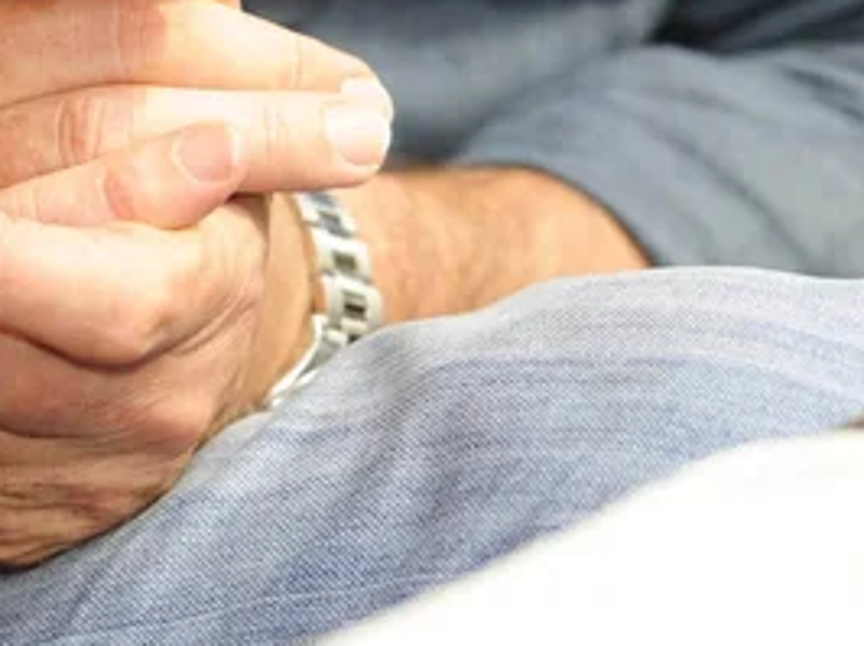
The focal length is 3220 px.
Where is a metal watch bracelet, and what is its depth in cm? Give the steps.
Position in the image: (336, 287)
Edge pixels: (303, 387), (342, 206)
Apparent size = √((342 − 303)² + (387 − 206)²) = 185 px
True size ≈ 3.5 cm
Depth = focal length × true size ÷ apparent size = 3220 × 3.5 ÷ 185 = 60.9 cm
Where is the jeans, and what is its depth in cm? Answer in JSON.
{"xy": [151, 582], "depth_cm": 51.7}
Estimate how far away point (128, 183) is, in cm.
52.6
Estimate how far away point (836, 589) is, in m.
0.349
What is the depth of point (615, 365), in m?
0.512
